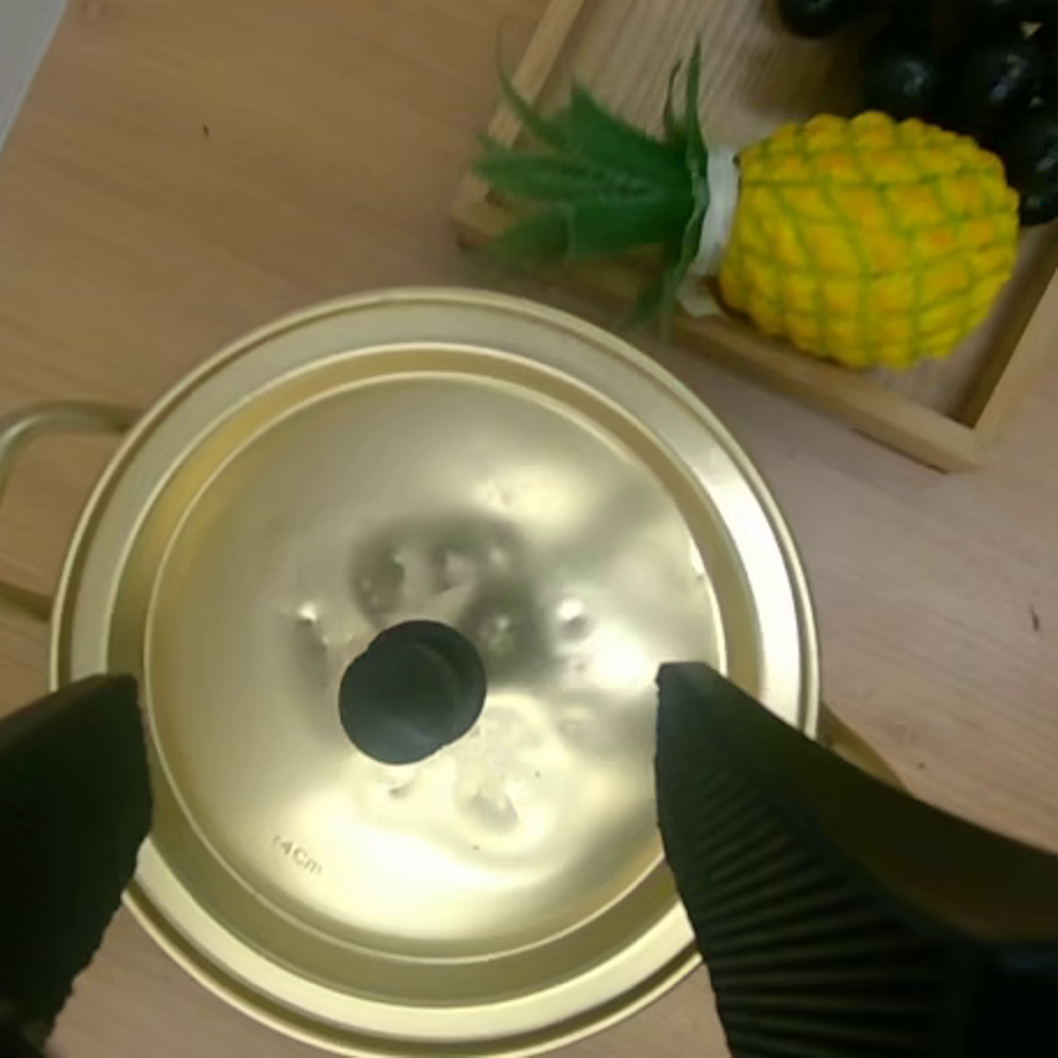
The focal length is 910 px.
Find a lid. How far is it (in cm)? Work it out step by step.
Location: (445, 505)
Endpoints: (246, 1015), (599, 329)
Apparent span = √((599 - 246)² + (1015 - 329)²) = 771 px
True span ≈ 17.2 cm
Depth = focal length · true span / apparent span = 910 · 17.2 / 771 = 20.3 cm
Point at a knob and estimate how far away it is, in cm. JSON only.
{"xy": [413, 688], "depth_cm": 17.2}
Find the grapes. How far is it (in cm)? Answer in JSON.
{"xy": [998, 42], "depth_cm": 21.2}
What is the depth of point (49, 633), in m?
0.203
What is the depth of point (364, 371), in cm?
20.4
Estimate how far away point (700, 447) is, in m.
0.195
